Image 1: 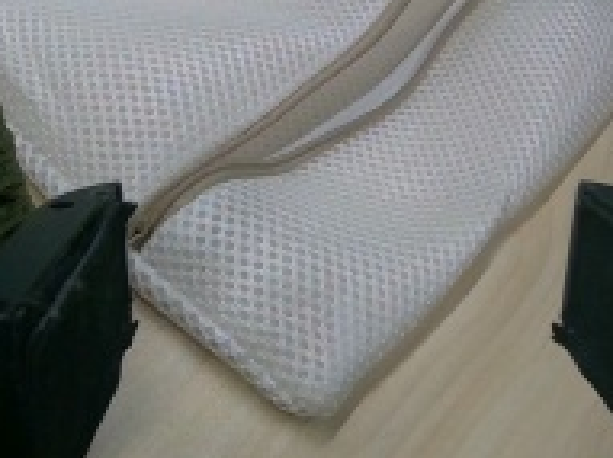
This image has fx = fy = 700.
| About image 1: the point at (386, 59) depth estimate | 265 mm |
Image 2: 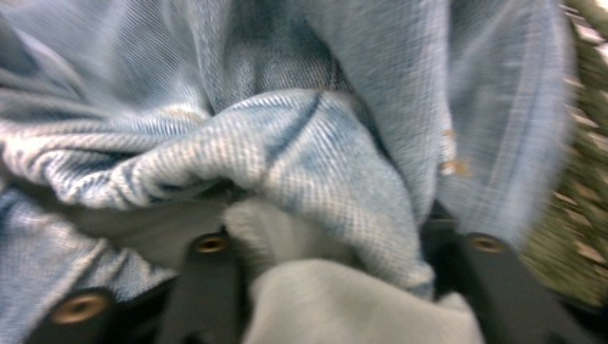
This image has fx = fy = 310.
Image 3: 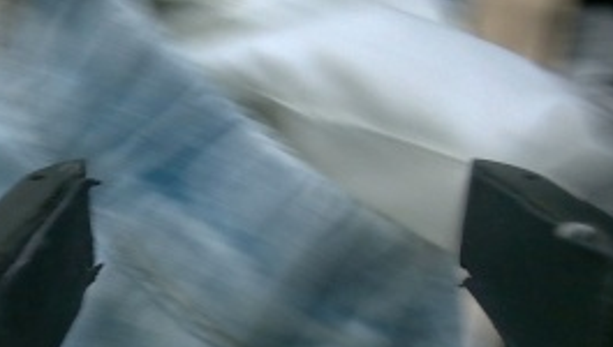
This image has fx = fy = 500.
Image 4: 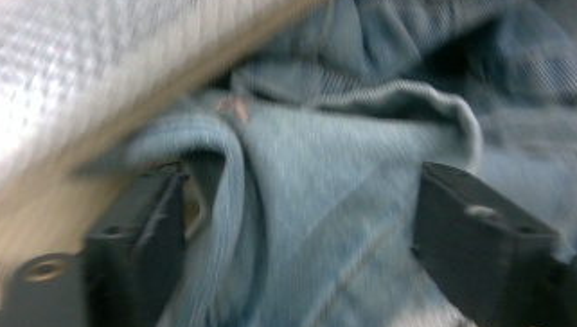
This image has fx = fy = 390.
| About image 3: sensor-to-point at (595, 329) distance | 65 mm |
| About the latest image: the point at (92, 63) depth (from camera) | 85 mm |
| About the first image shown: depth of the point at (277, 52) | 247 mm |
